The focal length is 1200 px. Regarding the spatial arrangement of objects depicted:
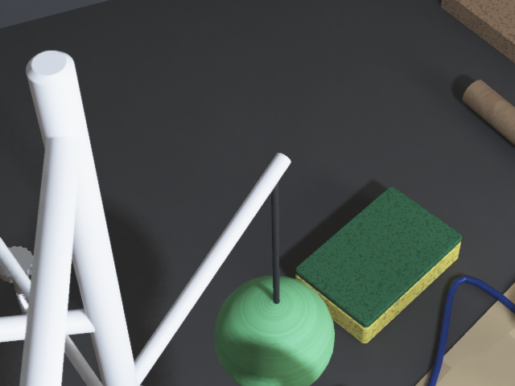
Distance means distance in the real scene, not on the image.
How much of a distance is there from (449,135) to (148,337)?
1.038 feet

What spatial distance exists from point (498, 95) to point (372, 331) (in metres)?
0.256

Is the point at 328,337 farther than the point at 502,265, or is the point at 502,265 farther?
the point at 502,265

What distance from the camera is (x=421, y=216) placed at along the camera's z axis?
933mm

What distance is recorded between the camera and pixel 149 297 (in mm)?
926

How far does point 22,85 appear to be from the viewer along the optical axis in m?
1.072

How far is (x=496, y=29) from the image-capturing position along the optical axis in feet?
3.517

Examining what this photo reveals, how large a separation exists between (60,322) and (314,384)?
0.564m

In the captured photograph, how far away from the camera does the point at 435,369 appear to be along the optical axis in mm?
873

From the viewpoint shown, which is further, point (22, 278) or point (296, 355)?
point (296, 355)

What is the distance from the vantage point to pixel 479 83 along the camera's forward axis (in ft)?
3.358

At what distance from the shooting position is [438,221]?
0.930m

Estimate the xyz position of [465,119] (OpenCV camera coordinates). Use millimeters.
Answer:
(180, -64, 1035)

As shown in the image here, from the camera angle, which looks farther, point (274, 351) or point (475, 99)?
point (475, 99)

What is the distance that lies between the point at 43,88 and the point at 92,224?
0.227 ft

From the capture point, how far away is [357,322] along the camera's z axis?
882 mm

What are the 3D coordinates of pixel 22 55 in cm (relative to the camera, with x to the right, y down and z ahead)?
(-21.5, -12.6, 109.6)
